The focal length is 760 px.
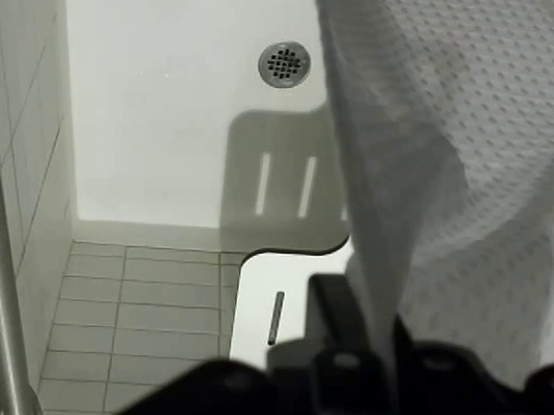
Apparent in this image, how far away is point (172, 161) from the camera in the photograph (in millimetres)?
1827

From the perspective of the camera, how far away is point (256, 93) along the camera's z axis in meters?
1.727

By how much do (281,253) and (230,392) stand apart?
1.250 meters

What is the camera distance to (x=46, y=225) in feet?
4.911

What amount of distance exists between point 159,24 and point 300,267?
0.617m

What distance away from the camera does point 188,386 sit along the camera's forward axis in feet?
0.374

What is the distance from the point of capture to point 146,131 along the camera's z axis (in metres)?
1.772

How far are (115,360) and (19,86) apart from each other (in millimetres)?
680

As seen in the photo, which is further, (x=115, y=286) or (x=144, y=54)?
(x=115, y=286)

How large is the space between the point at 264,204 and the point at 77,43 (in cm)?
60.8

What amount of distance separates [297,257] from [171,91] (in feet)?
1.853

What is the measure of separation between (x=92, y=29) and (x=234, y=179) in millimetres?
502

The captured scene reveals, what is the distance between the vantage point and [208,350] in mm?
1667

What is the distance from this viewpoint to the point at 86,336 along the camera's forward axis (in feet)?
5.413

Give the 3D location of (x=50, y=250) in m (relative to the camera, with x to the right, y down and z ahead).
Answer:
(-0.481, 0.092, 1.573)

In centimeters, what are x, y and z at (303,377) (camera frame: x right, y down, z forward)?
(0.4, 2.9, 12.7)

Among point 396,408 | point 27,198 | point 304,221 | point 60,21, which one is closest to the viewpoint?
point 396,408

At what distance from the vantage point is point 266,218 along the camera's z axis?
1952 millimetres

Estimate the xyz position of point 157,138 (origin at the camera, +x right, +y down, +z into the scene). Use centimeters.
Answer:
(-28.2, -16.3, 178.2)

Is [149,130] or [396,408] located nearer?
[396,408]

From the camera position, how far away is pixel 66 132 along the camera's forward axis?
168.5 centimetres

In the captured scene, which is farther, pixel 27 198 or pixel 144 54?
pixel 144 54

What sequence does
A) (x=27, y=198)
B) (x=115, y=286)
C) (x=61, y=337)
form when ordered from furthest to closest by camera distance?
(x=115, y=286), (x=61, y=337), (x=27, y=198)
